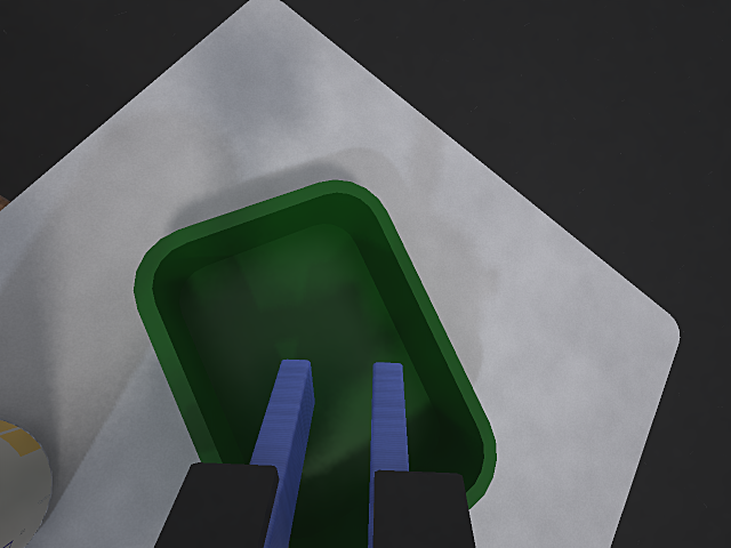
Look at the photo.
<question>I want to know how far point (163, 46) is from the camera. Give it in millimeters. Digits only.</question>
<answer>816</answer>
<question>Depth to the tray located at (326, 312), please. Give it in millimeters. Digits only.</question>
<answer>164</answer>
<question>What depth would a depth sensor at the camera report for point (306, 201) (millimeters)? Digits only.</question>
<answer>134</answer>
